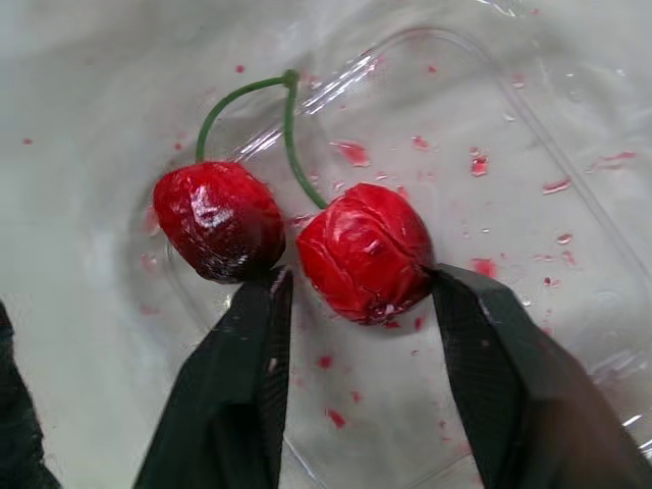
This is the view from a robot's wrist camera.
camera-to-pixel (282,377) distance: 8 cm.
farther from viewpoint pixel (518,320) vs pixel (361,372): Pixel (361,372).
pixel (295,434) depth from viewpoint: 10 cm.
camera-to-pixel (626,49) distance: 9 cm.
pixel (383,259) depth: 9 cm.
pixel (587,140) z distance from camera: 10 cm.
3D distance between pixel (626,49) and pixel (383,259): 8 cm.
